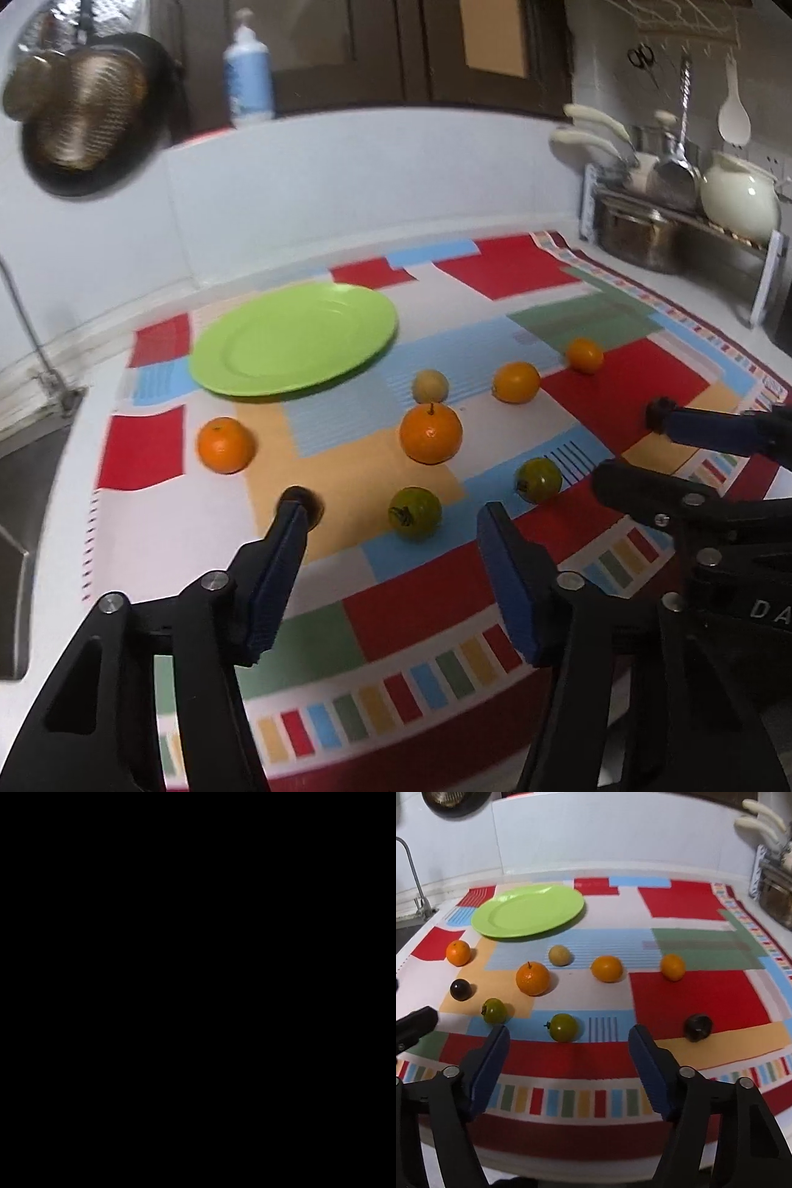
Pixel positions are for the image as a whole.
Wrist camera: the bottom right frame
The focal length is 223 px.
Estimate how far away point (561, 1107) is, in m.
0.16
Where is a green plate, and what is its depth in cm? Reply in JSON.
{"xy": [528, 912], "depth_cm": 41.3}
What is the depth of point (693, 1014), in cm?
21.4
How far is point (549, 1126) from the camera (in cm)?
14.4
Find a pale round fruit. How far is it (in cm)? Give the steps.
Position in the image: (559, 954)
Opposite edges: (551, 947), (568, 964)
Size in the image = √((568 - 551)² + (964 - 947)²) = 24 px
Actual size ≈ 3.1 cm
Distance = focal length · actual size / size in the image = 223 · 3.1 / 24 = 28.8 cm
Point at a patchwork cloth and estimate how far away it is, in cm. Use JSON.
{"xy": [699, 1004], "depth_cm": 22.2}
